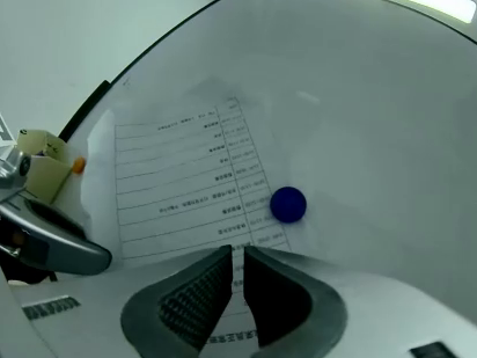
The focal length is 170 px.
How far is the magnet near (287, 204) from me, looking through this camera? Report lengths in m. 0.132m.
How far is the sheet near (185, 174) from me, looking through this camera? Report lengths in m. 0.173m.
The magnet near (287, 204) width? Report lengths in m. 0.028m.
